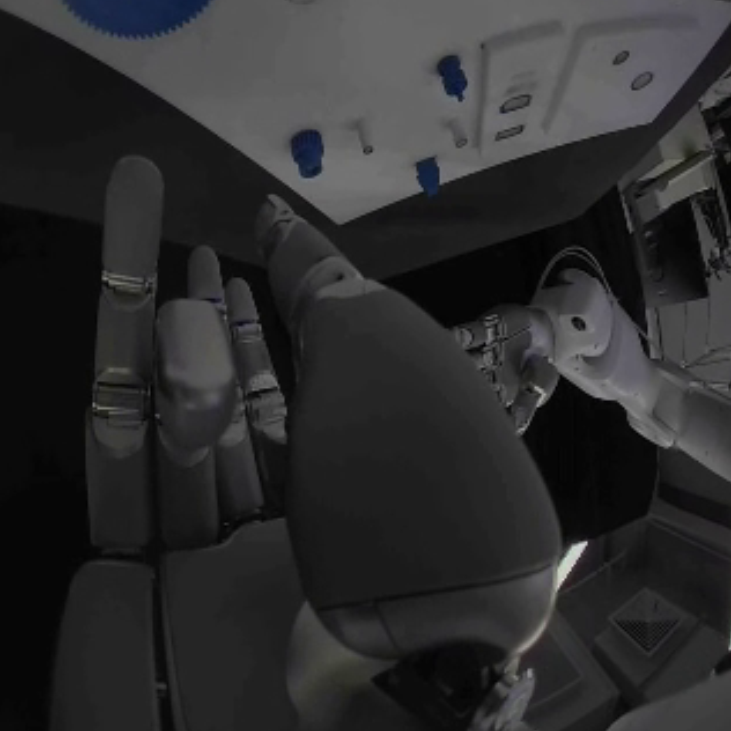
The scene depth at the spot at pixel x=433, y=218 is 16 inches.
The scene depth at the spot at pixel x=440, y=72 is 6 inches.
The scene depth at the spot at pixel x=172, y=68 is 4 inches.
The scene depth at the spot at pixel x=308, y=153 is 7 inches.
The scene depth at the spot at pixel x=533, y=61 is 6 inches.
The scene depth at the spot at pixel x=371, y=165 is 9 inches.
By my estimate, the spot at pixel x=264, y=52 is 4 inches from the camera.
Between the spot at pixel x=440, y=72 and the spot at pixel x=308, y=153, the distance is 4 inches.
